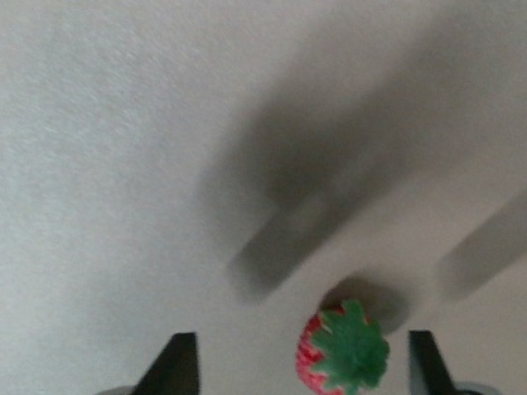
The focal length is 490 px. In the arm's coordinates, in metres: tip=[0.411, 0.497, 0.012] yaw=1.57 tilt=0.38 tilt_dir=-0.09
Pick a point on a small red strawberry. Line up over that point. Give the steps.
Small red strawberry: at (342, 351)
Spot straight below the gripper: (304, 337)
Error right in the picture ≈ 0.012 m
Error up in the picture ≈ -0.001 m
Picture right, in the arm's axes = (cos(yaw), sin(yaw)) = (cos(1.57), sin(1.57)) = (0.001, 1.000)
Picture up, in the arm's axes = (-sin(yaw), cos(yaw)) = (-1.000, 0.001)
Move = error right × picture right + error up × picture up = 0.012 × (0.001, 1.000) + (-0.001) × (-1.000, 0.001) = (0.001, 0.012) m
Goal = tip + move = (0.411, 0.497) + (0.001, 0.012) = (0.412, 0.509) m
Distance to move = √(0.001² + 0.012²) = 0.012 m
Lined up to begin with (within 0.02 m)? 0.012 < 0.02, so yes
